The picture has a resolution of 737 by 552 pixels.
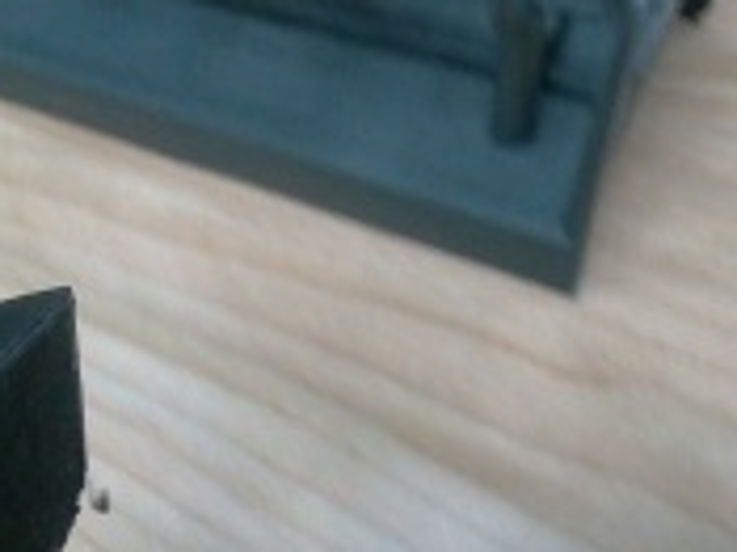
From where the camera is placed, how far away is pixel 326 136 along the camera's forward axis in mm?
176

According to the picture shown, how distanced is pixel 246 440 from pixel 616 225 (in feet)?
0.269

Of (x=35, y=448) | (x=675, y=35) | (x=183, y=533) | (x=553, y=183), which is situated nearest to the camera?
(x=35, y=448)

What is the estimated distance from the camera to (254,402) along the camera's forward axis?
0.155 metres

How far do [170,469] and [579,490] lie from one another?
0.065 metres

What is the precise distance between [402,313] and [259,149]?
44 millimetres

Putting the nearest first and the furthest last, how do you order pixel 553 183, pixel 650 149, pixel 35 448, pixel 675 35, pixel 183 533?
1. pixel 35 448
2. pixel 183 533
3. pixel 553 183
4. pixel 650 149
5. pixel 675 35

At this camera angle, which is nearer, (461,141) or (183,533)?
(183,533)

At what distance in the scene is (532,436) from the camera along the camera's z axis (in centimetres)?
14.9

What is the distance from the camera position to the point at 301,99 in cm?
18.1

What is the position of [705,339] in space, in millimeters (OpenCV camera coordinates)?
(58, 11, 159)

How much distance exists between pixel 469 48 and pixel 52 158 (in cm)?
9.3

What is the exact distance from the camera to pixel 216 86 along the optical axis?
18.7 cm

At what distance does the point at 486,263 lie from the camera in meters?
0.170

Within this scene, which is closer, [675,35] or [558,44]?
[558,44]

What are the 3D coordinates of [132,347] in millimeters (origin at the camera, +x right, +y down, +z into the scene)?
(-42, 13, 164)

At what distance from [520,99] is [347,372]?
0.056 metres

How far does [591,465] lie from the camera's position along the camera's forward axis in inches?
5.70

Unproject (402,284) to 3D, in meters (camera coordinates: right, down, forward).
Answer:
(0.006, 0.002, 0.171)

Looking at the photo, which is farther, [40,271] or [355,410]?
[40,271]

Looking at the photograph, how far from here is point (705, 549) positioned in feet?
0.442

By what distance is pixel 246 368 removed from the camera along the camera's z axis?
0.525 feet

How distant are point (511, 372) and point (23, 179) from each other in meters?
0.112
